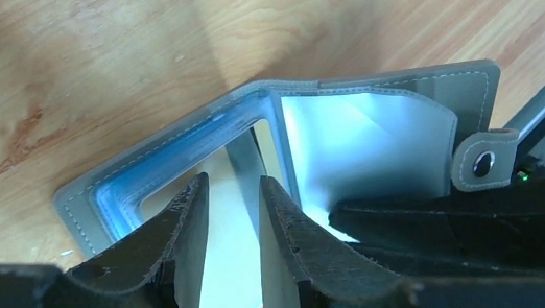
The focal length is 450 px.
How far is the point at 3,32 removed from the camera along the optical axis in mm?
103

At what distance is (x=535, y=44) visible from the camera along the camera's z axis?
30.8 cm

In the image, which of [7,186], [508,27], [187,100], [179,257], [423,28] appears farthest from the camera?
[508,27]

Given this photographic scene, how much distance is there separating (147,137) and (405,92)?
0.279 ft

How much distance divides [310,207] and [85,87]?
10.7cm

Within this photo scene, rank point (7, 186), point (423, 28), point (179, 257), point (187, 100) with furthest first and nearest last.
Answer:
point (423, 28) > point (187, 100) > point (7, 186) > point (179, 257)

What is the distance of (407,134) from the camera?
15.9cm

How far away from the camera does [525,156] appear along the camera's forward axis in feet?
1.23

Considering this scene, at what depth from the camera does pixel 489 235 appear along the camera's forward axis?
6.50 inches

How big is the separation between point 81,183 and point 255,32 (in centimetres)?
7.5

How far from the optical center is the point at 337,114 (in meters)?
0.16

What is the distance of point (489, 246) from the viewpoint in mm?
168

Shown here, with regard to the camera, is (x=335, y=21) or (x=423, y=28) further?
(x=423, y=28)

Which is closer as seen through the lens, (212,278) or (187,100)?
(187,100)

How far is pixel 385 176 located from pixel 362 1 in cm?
7.0

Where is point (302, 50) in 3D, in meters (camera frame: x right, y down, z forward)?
(0.011, -0.039, 0.171)

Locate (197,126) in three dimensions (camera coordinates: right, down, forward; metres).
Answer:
(-0.026, -0.009, 0.153)

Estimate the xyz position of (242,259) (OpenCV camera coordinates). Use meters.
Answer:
(-0.014, 0.046, 0.200)

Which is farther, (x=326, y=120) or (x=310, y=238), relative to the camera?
(x=326, y=120)

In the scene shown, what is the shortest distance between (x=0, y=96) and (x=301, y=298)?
0.09 m

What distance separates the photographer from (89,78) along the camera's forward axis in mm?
122

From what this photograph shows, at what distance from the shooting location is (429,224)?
0.570ft

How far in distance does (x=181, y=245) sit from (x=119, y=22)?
6.7 cm
